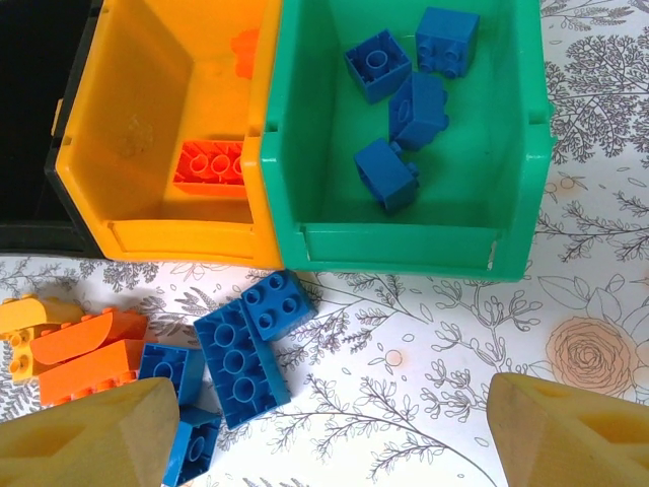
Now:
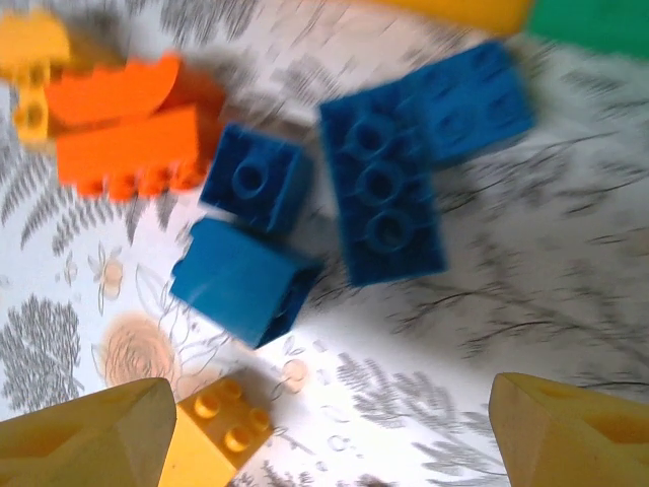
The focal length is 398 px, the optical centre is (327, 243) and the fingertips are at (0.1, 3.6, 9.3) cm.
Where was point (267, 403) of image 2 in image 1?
out of view
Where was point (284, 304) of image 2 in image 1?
[195, 451]
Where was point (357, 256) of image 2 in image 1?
[233, 408]
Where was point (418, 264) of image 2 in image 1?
[265, 405]
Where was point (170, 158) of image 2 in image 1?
[112, 373]
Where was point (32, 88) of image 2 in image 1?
[22, 346]
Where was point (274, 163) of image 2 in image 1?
[175, 362]
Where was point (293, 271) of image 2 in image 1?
[191, 429]
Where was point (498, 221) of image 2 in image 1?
[316, 364]
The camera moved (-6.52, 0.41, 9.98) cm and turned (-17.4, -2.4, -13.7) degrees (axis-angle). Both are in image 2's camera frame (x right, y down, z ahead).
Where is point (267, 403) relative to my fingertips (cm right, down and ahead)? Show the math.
Match in image 1: out of view, so can't triangulate
Depth by eye: about 16.2 cm
Right of the camera = (x - centre x) * depth / focal length = (267 - 327) * 16.2 / 398 = -2.4 cm
Down from the camera = (y - centre y) * depth / focal length = (403 - 243) * 16.2 / 398 = 6.5 cm
Offset = (right, down, depth) - fingertips = (-2.4, 6.5, 16.2) - (0.1, 3.6, 9.3) = (-2.5, 2.9, 6.9) cm
Between the fingers? no
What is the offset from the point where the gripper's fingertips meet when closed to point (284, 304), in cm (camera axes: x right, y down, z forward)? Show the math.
Match in image 1: (195, 451)
Lens distortion: small
Corrected for the turn = (195, 451) rotated by (17.4, 2.4, 13.7) degrees = (197, 284)
Parallax in x = 197 - 284 = -87 px
Pixels from centre = 197 - 327 = -130 px
Depth = (focal length * move right - pixels from centre * move ahead) / parallax = (398 * (-6.52) - (-130) * 9.98) / (-87) = (-2594.96 - (-1297.4)) / (-87) = -1297.56 / (-87) = 14.9 cm
Right of the camera = (x - centre x) * depth / focal length = (284 - 327) * 14.9 / 398 = -1.6 cm
Down from the camera = (y - centre y) * depth / focal length = (304 - 243) * 14.9 / 398 = 2.3 cm
Offset = (right, down, depth) - fingertips = (-1.6, 2.3, 14.9) - (0.1, 3.6, 9.3) = (-1.7, -1.3, 5.6) cm
Between the fingers? no
